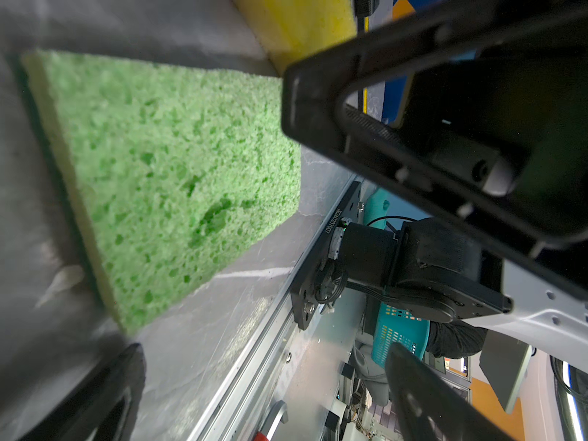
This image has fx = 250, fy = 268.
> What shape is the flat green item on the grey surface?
It is a flat rectangular slab.
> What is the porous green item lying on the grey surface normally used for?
Cleaning and wiping surfaces
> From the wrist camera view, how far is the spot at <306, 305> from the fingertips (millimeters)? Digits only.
165
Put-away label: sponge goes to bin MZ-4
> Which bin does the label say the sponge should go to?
Bin MZ-4
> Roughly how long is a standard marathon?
A standard marathon is about 42.2 kilometres long.
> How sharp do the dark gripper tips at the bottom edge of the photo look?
They look blurred and out of focus.
